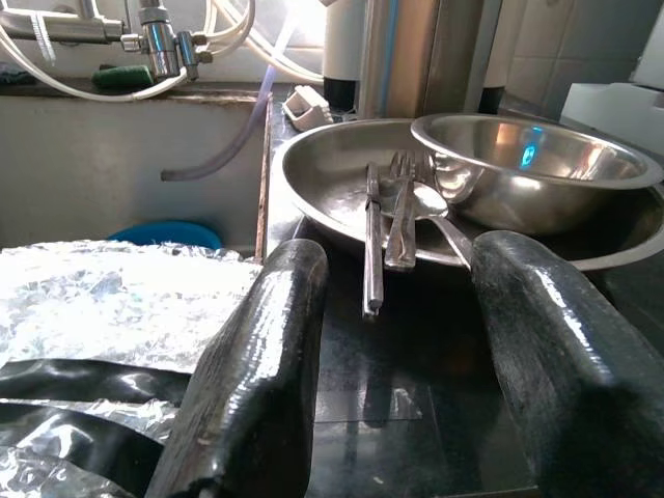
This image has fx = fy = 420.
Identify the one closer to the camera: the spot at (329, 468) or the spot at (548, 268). spot at (548, 268)
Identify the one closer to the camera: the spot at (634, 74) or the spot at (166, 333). spot at (166, 333)
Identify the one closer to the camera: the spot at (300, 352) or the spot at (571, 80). spot at (300, 352)
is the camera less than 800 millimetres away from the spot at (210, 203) yes
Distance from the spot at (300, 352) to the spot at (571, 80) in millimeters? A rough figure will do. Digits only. 655
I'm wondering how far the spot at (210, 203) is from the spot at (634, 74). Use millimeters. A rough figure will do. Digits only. 510
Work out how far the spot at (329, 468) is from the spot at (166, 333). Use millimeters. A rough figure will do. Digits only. 62
